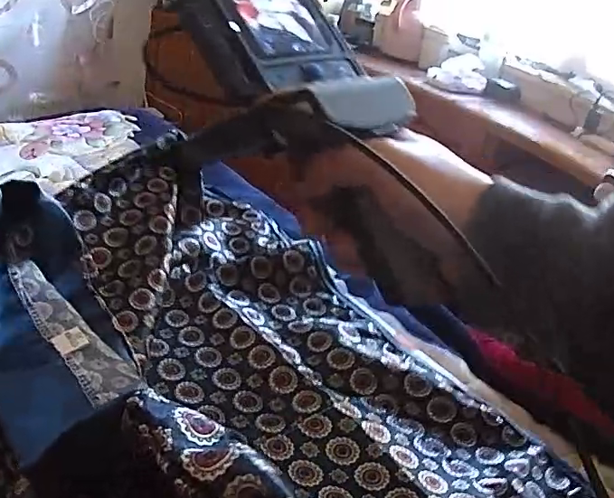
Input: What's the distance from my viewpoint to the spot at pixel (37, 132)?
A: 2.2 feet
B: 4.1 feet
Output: B
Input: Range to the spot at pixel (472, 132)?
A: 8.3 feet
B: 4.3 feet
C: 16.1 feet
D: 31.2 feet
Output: B
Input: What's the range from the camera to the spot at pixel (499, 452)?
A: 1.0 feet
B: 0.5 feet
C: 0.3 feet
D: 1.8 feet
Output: A
